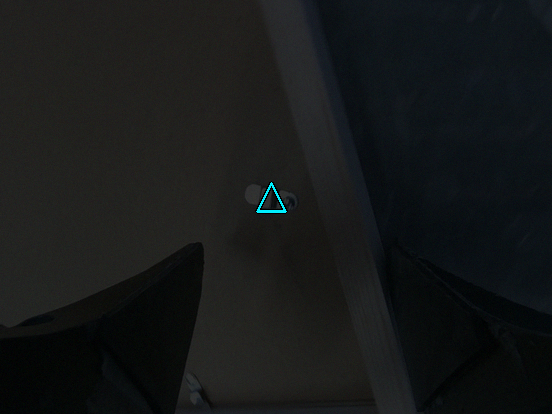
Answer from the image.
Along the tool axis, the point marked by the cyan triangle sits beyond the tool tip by 1.1 inches.
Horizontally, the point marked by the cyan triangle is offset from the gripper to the left.
